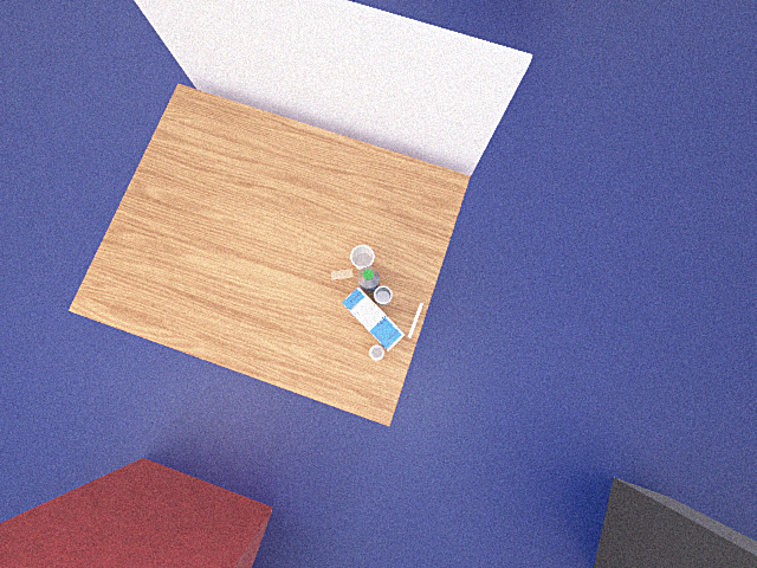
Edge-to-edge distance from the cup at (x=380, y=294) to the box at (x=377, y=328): 1.4 cm
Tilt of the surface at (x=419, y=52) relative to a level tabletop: 90 degrees
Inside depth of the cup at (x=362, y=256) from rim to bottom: 6.3 cm
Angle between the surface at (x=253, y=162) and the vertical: 90 degrees
